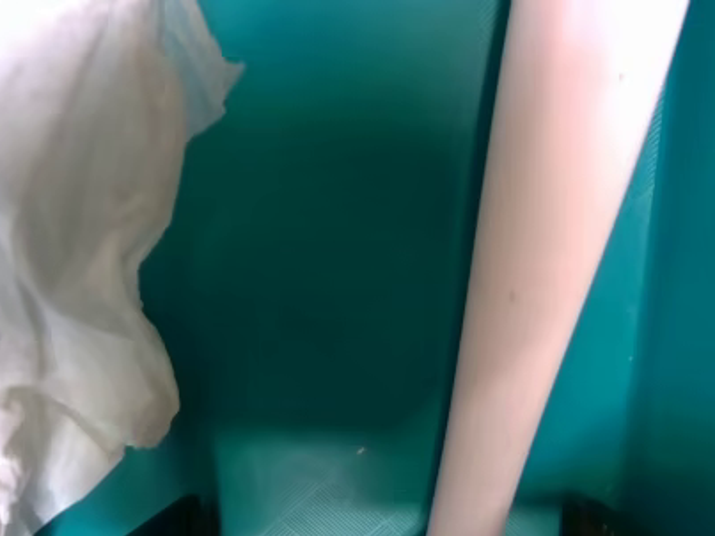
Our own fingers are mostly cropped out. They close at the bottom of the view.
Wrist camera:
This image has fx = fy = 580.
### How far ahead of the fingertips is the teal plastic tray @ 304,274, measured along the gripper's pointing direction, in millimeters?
9 mm.

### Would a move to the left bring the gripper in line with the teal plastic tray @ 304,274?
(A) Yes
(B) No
A

